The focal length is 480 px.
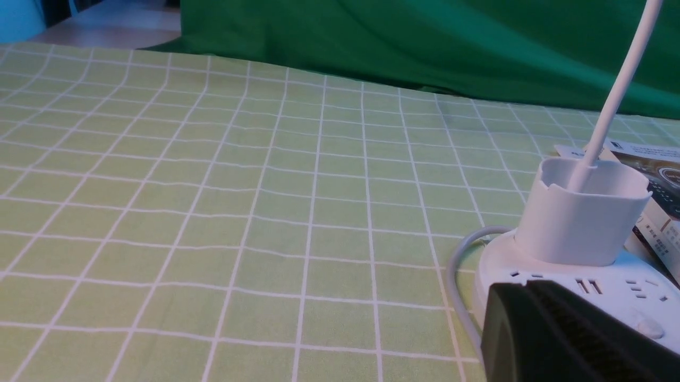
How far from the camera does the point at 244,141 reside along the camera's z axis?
46.6 centimetres

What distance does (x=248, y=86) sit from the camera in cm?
56.8

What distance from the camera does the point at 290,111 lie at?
0.528 m

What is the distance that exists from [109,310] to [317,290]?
0.126 meters

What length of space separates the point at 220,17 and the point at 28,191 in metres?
0.329

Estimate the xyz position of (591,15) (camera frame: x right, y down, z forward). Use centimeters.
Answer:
(28.6, -20.9, 55.4)

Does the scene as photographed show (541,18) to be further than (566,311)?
Yes

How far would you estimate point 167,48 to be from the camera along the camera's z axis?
25.12 inches

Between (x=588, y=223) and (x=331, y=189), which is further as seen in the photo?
(x=331, y=189)

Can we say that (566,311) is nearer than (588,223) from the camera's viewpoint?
Yes

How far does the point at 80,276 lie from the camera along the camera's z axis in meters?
0.309

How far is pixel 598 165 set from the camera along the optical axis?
1.016ft

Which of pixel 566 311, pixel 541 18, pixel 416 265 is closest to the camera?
pixel 566 311

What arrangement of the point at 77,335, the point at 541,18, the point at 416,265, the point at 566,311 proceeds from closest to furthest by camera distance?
1. the point at 566,311
2. the point at 77,335
3. the point at 416,265
4. the point at 541,18

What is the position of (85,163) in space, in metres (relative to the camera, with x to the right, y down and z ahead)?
(-0.220, -0.029, 0.413)

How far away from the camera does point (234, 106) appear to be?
1.717ft

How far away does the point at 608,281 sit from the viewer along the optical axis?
300mm

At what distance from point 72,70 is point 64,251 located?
0.327 meters

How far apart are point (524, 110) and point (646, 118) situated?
0.517 feet

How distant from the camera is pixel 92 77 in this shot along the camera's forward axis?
0.552 m

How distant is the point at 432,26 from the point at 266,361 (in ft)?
1.456

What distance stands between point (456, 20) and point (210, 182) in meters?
0.349

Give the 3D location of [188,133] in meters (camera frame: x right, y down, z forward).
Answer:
(-0.150, -0.061, 0.468)
